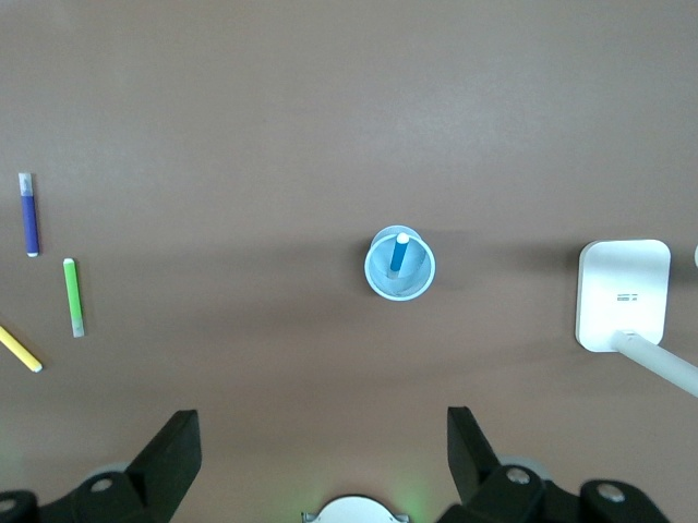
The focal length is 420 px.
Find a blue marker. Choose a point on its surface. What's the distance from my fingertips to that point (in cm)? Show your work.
Where the fingertips would meet: pixel (323, 416), depth ≈ 16.4 cm
Blue marker: pixel (25, 179), depth ≈ 66.1 cm
Ahead = object depth - fingertip depth = 66.1 - 16.4 = 49.7 cm
Right of the fingertips ≈ -50.5 cm
Down from the fingertips ≈ -19.3 cm
Straight-line distance = √(ahead² + right² + down²) = √(49.7² + (-50.5)² + (-19.3)²) = 73.4 cm
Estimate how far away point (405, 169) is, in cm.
60.8
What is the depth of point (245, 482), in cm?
73.4
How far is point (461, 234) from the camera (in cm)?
61.8
